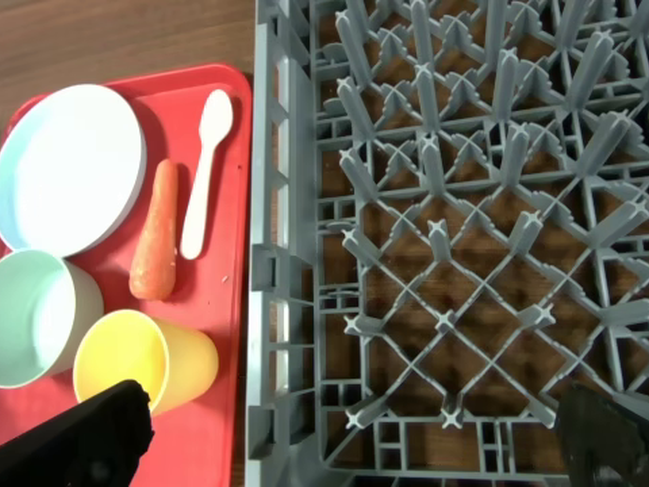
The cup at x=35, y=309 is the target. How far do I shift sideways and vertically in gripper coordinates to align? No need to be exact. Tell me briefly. Go 0.30 m to the left and 0.16 m down.
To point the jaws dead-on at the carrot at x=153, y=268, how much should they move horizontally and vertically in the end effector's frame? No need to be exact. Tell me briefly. Move 0.17 m to the left and 0.10 m down.
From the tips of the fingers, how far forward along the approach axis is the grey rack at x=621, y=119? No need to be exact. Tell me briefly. Approximately 0.19 m.
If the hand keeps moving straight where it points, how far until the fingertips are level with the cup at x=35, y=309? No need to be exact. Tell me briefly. 0.28 m in the pointing direction.
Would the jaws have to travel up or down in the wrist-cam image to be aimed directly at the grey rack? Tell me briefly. I'd say up.
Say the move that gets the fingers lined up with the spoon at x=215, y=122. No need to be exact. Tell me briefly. Just 0.13 m to the left and 0.00 m up.
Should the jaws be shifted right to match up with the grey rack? yes
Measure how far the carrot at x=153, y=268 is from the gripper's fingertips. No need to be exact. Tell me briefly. roughly 0.32 m
